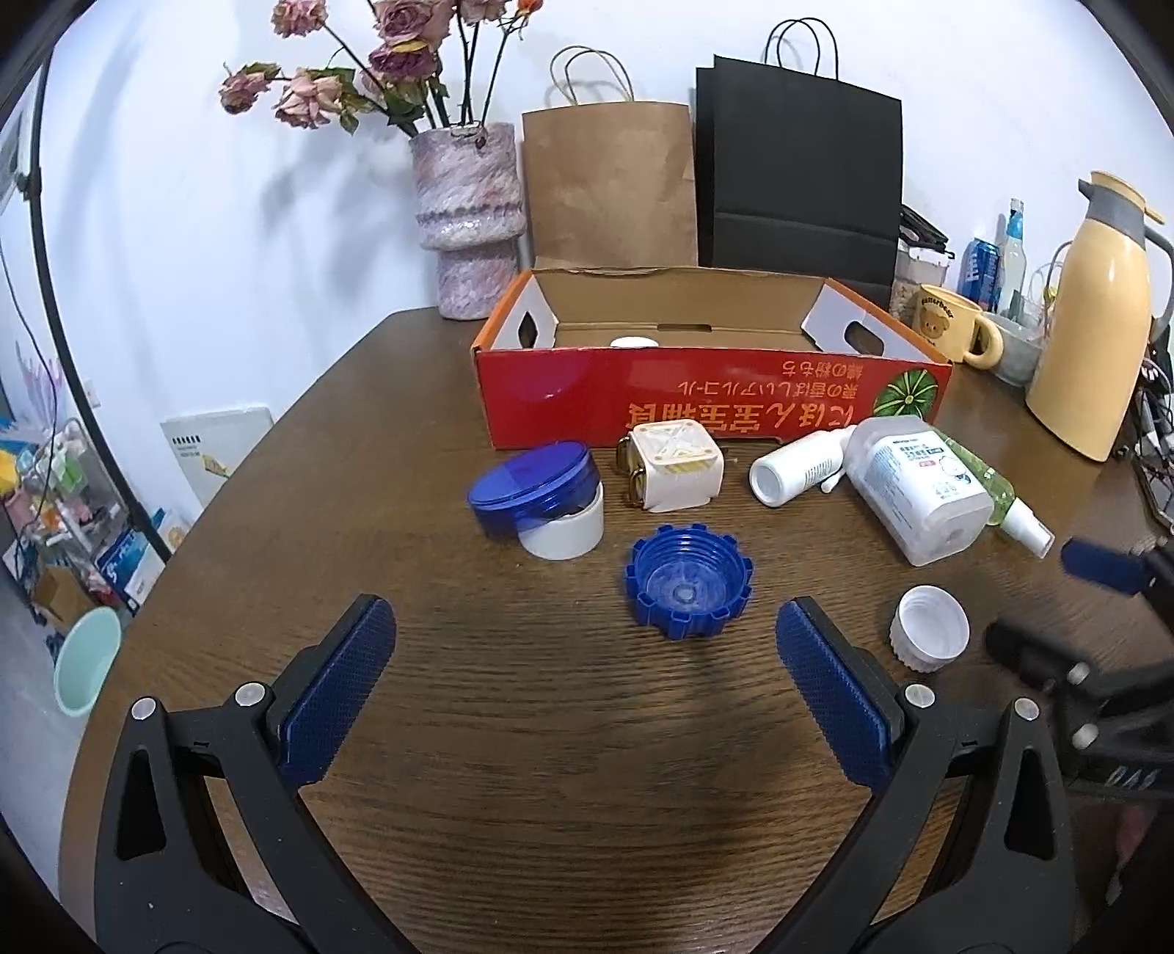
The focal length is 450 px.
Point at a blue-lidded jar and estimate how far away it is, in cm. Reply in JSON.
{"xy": [552, 481], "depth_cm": 19.8}
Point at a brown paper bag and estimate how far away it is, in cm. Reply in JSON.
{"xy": [609, 170], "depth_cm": 44.4}
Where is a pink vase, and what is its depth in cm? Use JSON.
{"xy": [470, 216], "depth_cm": 42.6}
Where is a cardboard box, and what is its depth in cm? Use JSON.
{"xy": [735, 362], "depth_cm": 24.1}
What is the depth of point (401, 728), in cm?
14.2
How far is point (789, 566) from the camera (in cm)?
19.9
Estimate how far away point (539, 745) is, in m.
0.14
